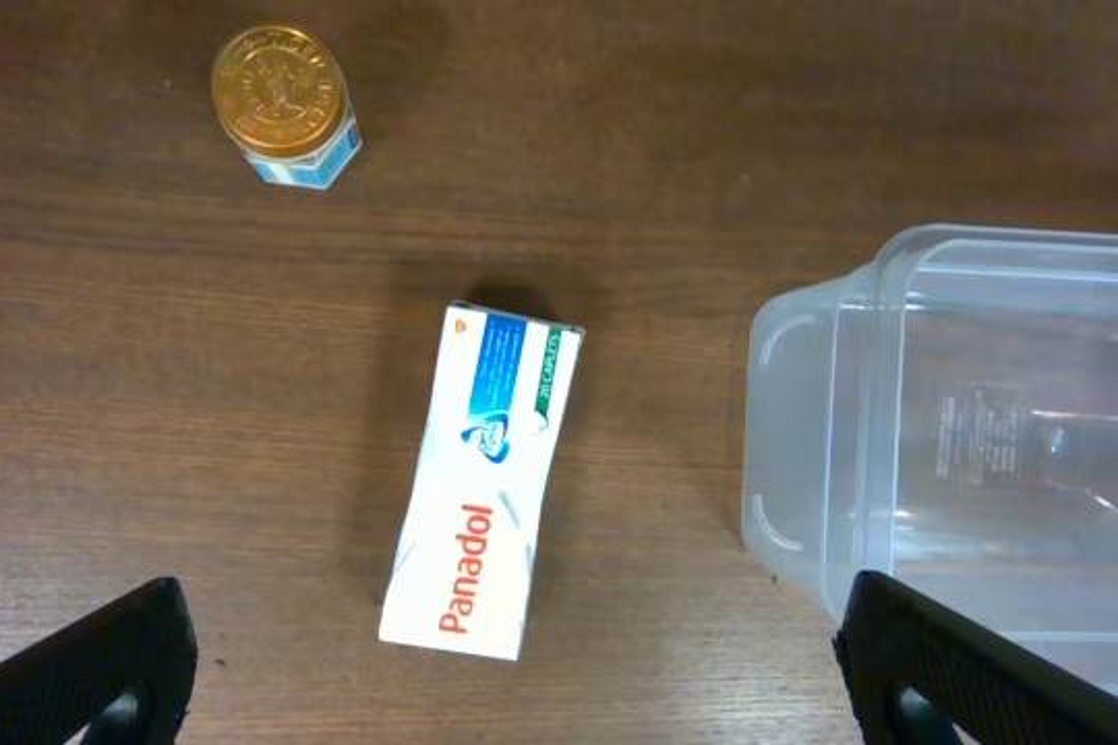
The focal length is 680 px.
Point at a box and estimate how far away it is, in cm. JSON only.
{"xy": [460, 588], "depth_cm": 23.4}
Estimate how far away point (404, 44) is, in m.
0.261
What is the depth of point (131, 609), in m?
0.082
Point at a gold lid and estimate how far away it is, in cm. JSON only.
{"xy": [280, 92], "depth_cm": 20.5}
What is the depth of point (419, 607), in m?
0.234
